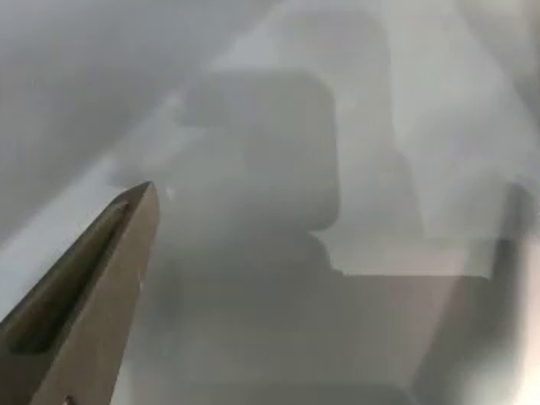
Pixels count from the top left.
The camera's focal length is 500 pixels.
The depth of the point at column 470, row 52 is 15.0 centimetres.
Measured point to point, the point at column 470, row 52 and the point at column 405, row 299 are 7.8 centimetres apart.
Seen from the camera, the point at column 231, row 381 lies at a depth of 13.4 centimetres.
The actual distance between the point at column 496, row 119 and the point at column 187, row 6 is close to 10.3 centimetres.
